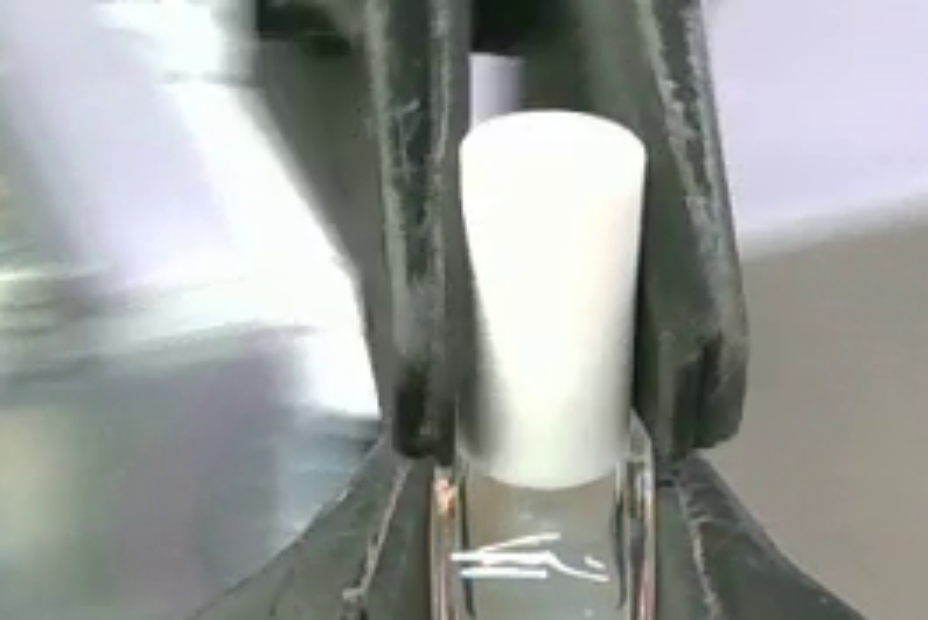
From the look of it, the white cap at column 555, row 176 is 10.9 centimeters from the camera.
A gripper closing on the white cap at column 555, row 176 needs an opening of about 1.3 centimeters.
